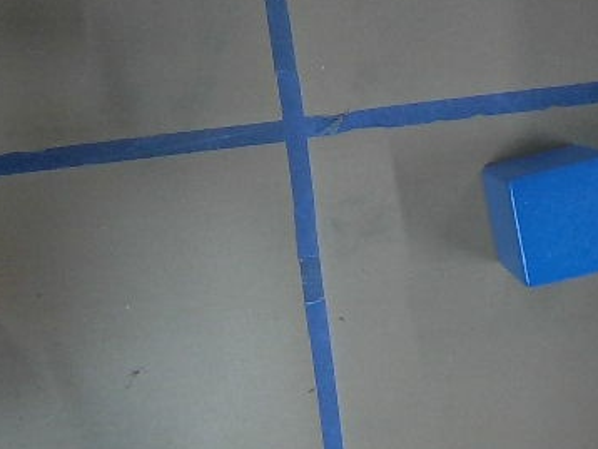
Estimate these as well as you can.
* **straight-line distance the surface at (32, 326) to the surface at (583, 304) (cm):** 27.3
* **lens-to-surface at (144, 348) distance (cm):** 38.6
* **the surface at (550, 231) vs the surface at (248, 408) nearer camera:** surface at (550, 231)
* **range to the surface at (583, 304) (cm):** 38.3
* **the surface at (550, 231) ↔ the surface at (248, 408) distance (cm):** 17.4
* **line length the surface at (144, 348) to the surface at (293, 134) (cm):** 12.8
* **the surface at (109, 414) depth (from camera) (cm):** 39.2
